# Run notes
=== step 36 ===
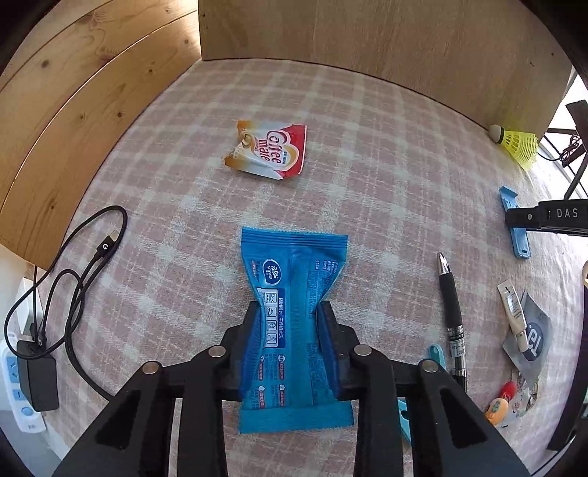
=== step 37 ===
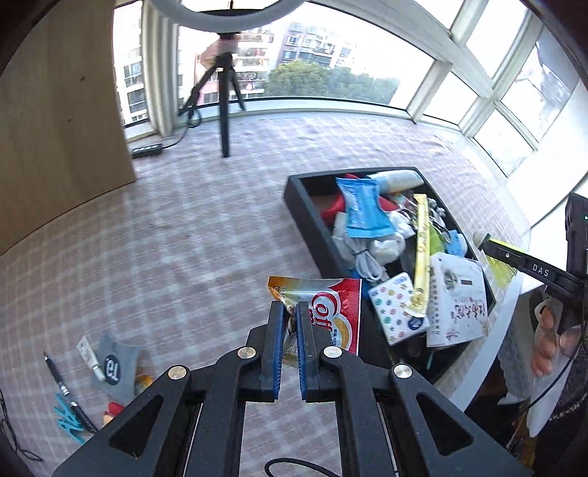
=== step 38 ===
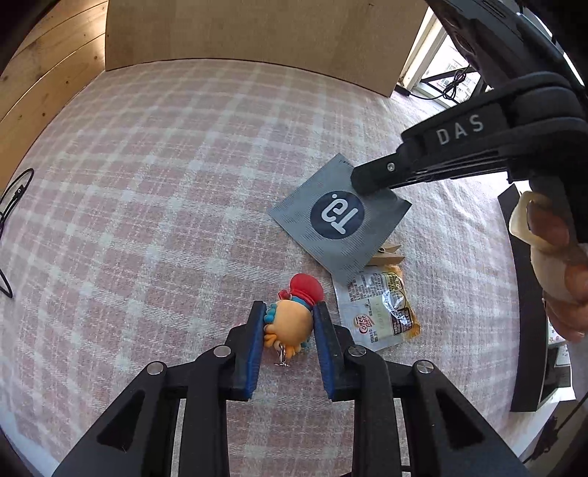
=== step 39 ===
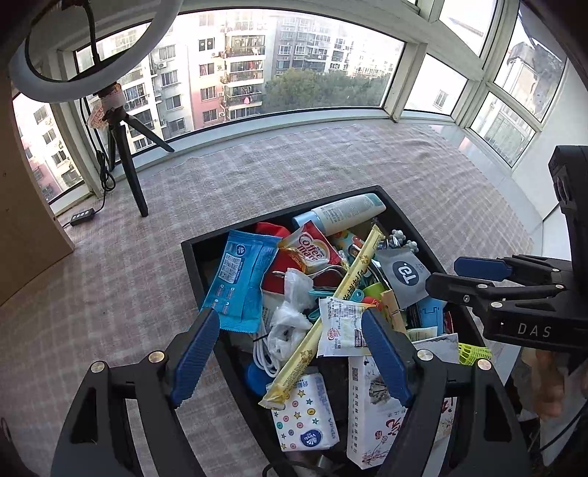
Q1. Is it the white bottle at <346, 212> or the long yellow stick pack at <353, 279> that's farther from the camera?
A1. white bottle

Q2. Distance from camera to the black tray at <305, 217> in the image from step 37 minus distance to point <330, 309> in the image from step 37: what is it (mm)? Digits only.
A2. 172

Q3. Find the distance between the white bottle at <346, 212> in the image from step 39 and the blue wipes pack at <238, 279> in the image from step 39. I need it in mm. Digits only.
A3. 171

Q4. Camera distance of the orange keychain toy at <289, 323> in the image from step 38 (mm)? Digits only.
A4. 107

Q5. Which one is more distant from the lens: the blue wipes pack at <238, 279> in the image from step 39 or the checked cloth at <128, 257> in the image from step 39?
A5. checked cloth

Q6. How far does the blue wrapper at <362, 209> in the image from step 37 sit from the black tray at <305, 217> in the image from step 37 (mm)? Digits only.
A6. 81

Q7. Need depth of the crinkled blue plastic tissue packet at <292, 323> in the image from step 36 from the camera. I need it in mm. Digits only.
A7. 120

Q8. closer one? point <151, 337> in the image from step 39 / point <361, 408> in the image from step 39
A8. point <361, 408> in the image from step 39

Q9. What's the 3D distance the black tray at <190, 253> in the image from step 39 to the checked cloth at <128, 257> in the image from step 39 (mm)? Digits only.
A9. 136

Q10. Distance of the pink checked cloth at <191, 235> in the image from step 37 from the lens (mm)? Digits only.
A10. 282

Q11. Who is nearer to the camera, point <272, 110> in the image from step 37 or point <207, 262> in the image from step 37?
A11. point <207, 262> in the image from step 37

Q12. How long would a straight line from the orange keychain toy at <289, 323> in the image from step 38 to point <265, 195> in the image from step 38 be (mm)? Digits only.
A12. 94

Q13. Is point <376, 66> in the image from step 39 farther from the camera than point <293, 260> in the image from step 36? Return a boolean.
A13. true

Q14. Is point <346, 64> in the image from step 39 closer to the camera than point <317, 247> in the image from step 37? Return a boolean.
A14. false

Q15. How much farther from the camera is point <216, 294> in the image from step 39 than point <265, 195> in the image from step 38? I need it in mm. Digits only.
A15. 63

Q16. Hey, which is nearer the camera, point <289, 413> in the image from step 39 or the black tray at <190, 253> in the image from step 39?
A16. point <289, 413> in the image from step 39

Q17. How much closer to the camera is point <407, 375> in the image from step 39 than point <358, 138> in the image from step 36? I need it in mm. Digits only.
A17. 120

